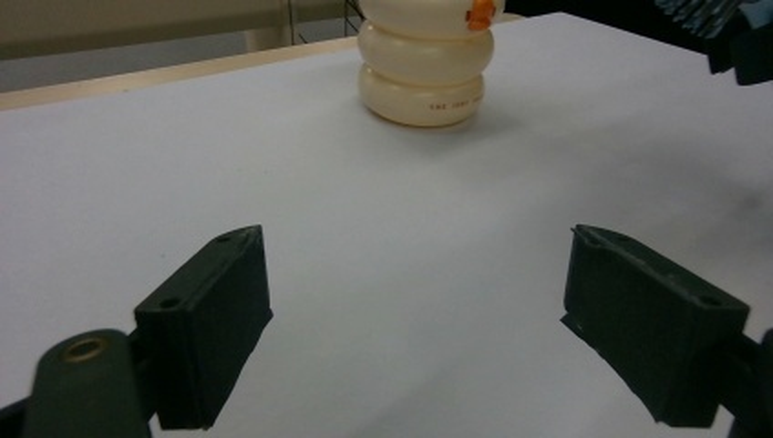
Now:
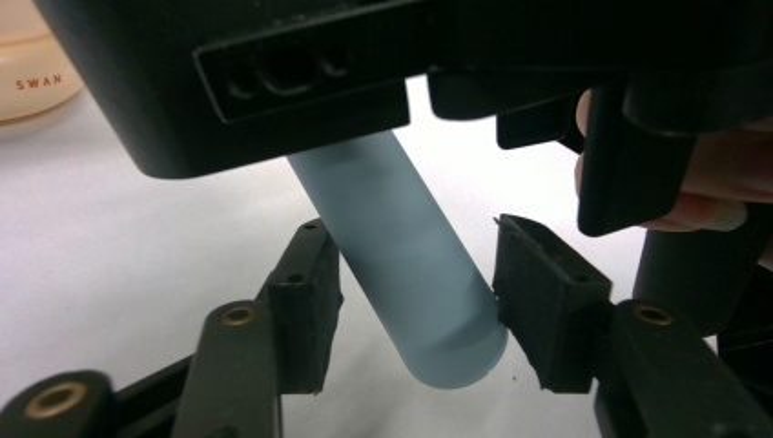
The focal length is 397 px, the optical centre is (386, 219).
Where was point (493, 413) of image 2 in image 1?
out of view
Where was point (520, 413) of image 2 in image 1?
out of view
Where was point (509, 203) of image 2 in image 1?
out of view
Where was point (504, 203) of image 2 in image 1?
out of view
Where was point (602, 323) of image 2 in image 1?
on the gripper
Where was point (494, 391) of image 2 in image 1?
out of view
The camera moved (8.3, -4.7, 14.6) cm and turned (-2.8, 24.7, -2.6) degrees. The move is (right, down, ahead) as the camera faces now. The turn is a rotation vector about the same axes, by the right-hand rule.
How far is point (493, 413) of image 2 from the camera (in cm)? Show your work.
Same point in image 1: out of view, so can't triangulate
Depth by eye ~ 15.3 cm
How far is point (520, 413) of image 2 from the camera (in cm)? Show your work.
Same point in image 1: out of view, so can't triangulate
Depth by eye ~ 15.9 cm
